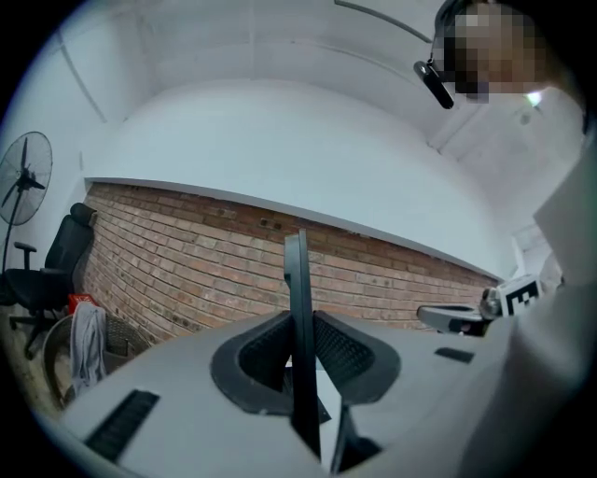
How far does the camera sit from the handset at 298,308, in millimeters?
The z-distance from the camera to the handset at 298,308 is 103 millimeters.
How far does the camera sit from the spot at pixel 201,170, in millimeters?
The z-distance from the camera to the spot at pixel 201,170 is 592 millimeters.
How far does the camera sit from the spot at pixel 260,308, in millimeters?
The z-distance from the camera to the spot at pixel 260,308 is 575 millimeters.
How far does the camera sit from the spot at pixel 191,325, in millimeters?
The z-distance from the camera to the spot at pixel 191,325 is 494 millimeters.
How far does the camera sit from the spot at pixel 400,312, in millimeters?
The z-distance from the camera to the spot at pixel 400,312 is 649 millimeters.
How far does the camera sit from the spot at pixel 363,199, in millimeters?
The z-distance from the camera to the spot at pixel 363,199 is 666 millimeters.
